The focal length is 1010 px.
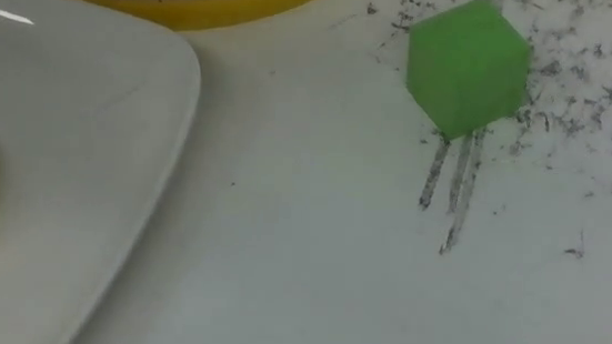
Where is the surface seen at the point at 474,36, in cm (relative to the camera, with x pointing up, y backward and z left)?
(5.2, -38.5, -6.4)

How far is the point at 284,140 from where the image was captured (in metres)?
0.402

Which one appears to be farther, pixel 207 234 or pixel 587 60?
pixel 587 60

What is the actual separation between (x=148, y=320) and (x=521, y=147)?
0.160 meters

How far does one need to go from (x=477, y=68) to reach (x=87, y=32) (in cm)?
15.5

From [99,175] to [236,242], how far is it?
0.185ft

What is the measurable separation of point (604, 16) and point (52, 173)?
0.798ft

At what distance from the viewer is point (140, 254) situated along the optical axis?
370 mm

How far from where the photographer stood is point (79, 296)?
346 millimetres

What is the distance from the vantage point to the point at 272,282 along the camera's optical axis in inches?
14.20

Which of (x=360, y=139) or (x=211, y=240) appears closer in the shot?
(x=211, y=240)

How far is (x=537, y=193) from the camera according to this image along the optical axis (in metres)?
0.383

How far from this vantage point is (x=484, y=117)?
1.313 ft

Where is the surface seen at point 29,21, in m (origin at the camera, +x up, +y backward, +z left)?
(0.060, -0.420, 0.110)

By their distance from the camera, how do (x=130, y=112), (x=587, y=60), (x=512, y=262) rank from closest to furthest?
1. (x=512, y=262)
2. (x=130, y=112)
3. (x=587, y=60)

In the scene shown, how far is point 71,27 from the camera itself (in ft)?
1.356

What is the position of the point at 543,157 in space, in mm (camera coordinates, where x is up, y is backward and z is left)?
(6, -394, -94)

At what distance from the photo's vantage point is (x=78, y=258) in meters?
0.357

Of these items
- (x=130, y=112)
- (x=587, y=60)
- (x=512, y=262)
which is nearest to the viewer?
(x=512, y=262)

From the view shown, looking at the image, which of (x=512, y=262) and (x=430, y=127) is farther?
(x=430, y=127)

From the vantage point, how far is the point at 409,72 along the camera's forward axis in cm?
40.9

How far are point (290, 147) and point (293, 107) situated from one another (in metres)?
0.021

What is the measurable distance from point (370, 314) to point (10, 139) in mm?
154
